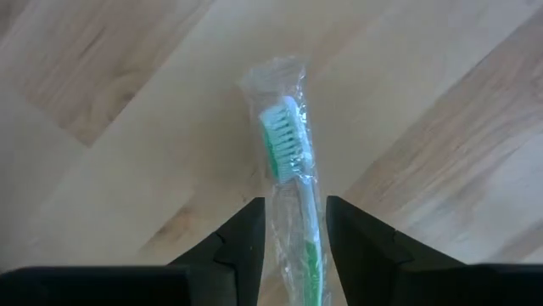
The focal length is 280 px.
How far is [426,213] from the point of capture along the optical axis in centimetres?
13.2

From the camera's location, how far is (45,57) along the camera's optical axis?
9.9cm

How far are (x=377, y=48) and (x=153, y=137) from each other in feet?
0.312

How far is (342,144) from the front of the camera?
0.386 feet

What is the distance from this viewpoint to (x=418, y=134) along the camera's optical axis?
11.9cm

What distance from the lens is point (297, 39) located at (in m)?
0.103

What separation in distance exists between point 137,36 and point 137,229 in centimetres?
8.1

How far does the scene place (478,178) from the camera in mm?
128

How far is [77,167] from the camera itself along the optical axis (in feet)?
0.368

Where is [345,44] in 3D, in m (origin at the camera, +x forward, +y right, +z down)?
(0.105, 0.028, -0.043)

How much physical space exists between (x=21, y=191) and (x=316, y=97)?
128 millimetres

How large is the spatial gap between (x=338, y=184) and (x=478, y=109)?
68 millimetres

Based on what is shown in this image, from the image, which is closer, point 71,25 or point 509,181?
point 71,25

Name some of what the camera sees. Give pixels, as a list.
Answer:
- clear wrapper (288, 170)

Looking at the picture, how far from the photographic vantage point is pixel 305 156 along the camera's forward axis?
0.107 m

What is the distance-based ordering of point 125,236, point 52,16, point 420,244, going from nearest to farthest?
point 420,244, point 52,16, point 125,236

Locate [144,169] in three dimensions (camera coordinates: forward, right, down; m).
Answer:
(0.115, -0.054, 0.006)
